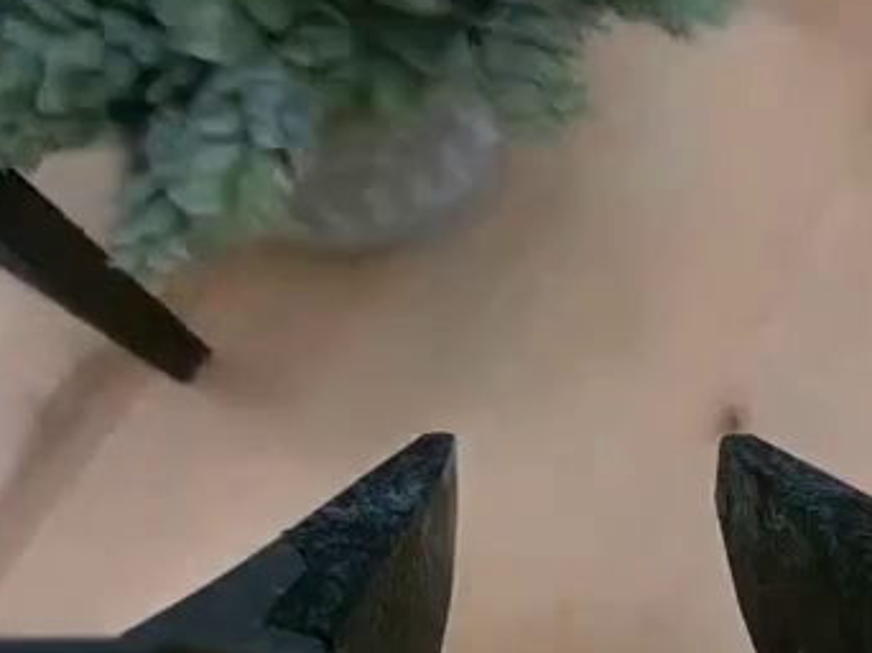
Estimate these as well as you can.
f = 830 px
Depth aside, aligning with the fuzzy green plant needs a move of 0.049 m left and 0.058 m up.
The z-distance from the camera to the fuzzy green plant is 0.106 m.
